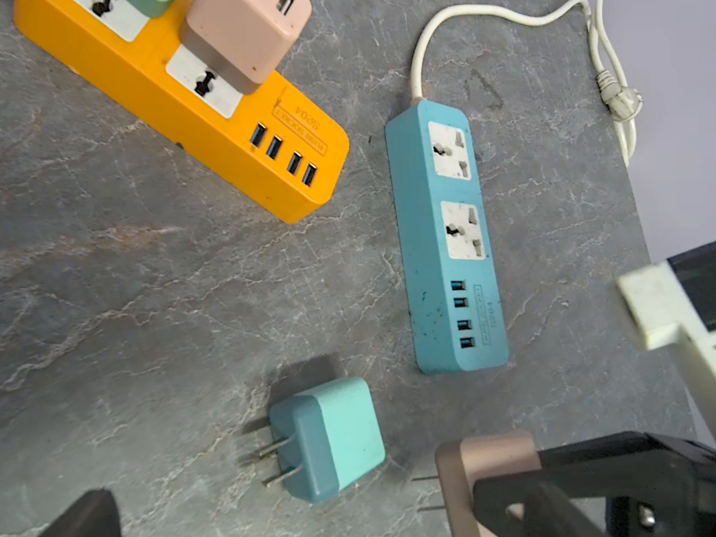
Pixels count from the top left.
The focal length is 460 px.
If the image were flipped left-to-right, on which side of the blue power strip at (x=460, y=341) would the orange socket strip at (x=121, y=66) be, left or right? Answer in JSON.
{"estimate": "right"}
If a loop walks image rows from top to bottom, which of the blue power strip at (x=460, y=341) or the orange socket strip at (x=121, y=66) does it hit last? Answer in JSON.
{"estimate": "the blue power strip"}
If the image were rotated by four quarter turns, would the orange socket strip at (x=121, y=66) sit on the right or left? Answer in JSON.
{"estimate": "left"}
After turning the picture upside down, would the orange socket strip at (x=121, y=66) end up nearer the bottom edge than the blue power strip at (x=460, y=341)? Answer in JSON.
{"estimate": "yes"}
